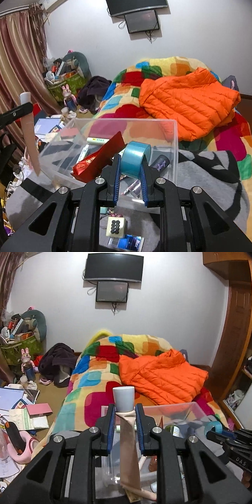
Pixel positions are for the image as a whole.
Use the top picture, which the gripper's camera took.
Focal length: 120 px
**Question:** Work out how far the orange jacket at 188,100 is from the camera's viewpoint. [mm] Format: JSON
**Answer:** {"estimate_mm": 406}

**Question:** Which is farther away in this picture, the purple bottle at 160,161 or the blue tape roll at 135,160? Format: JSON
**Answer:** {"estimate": "purple bottle"}

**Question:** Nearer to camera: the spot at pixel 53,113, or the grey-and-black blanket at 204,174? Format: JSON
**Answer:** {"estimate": "grey-and-black blanket at 204,174"}

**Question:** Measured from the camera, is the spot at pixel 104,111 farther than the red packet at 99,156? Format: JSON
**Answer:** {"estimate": true}

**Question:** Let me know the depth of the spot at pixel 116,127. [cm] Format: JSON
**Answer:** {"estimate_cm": 26.6}

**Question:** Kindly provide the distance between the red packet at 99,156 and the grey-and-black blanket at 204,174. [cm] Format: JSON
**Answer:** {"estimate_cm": 19.5}

